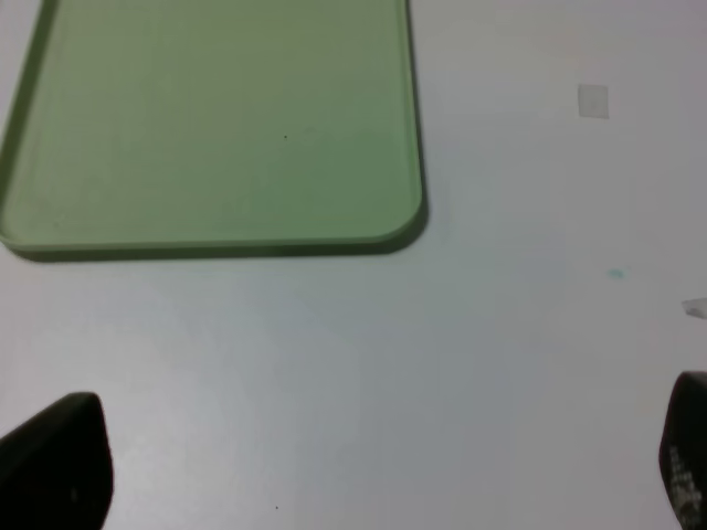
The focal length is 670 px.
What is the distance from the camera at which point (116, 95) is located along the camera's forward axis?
454mm

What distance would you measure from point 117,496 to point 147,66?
285mm

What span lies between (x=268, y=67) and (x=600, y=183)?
0.234 m

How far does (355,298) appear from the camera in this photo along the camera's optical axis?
0.387 metres

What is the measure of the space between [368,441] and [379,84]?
24.1 cm

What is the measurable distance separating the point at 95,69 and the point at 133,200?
0.378ft

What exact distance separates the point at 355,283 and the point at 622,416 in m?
0.160

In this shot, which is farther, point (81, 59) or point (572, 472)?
point (81, 59)

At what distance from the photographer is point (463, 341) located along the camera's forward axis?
0.375 metres

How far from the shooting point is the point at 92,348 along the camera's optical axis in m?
0.371

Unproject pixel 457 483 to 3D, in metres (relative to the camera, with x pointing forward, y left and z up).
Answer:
(0.338, -0.053, -0.111)

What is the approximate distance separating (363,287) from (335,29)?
20.6 centimetres

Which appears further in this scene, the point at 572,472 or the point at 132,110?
the point at 132,110

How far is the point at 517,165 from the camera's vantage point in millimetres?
434

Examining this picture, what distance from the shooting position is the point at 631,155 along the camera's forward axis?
438mm

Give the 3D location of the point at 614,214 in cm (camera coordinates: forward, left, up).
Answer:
(41.6, -16.1, 2.9)

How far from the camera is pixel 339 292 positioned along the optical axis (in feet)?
1.277

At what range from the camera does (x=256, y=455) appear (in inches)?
13.53

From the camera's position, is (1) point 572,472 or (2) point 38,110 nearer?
(1) point 572,472

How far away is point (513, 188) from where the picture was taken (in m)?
0.425

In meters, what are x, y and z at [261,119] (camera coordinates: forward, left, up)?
(0.445, 0.060, 0.094)
